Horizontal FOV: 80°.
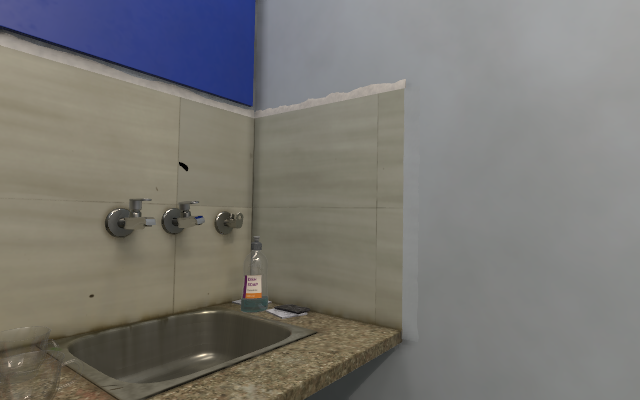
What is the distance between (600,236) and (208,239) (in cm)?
98.3

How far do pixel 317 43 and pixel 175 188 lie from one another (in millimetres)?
611

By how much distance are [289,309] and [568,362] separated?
0.68 meters

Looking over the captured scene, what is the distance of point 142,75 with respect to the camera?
1011 millimetres

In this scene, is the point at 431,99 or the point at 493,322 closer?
the point at 493,322

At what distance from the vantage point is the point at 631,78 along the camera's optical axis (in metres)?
0.71

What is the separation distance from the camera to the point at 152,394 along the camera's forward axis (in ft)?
1.95

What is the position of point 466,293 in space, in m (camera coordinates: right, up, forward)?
(0.336, -0.214, 0.872)

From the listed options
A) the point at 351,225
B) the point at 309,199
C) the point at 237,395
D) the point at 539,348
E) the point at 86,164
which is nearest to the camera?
the point at 237,395

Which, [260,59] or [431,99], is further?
[260,59]

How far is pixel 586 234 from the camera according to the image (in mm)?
740

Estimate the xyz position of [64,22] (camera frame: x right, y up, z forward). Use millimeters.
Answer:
(-573, 398, 852)

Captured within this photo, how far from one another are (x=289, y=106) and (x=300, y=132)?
0.346 ft

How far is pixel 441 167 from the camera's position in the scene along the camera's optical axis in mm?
920

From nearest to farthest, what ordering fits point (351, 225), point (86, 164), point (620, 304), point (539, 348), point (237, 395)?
point (237, 395), point (620, 304), point (539, 348), point (86, 164), point (351, 225)

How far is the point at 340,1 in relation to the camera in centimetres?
112.5

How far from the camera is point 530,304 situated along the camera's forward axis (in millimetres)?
793

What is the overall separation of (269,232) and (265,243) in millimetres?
41

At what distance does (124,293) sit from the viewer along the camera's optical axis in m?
0.96

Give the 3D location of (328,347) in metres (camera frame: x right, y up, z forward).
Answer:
(0.019, -0.321, 0.828)

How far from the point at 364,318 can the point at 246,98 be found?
0.80 meters

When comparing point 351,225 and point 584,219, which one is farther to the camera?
point 351,225

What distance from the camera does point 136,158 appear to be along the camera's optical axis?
0.99 metres
